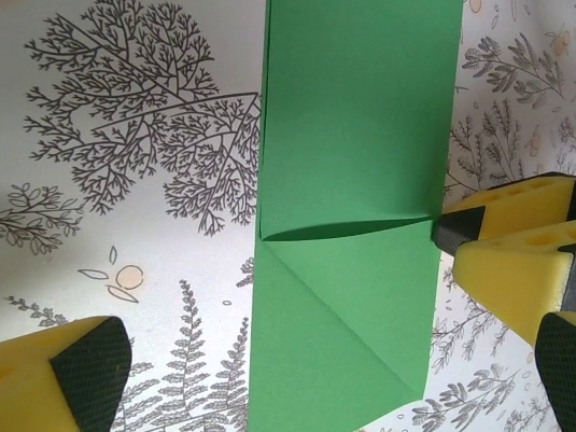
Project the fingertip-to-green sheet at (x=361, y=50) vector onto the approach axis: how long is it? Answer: 9.7 cm.
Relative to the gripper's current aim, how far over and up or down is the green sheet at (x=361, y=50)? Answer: Right 1.2 cm; up 4.7 cm.
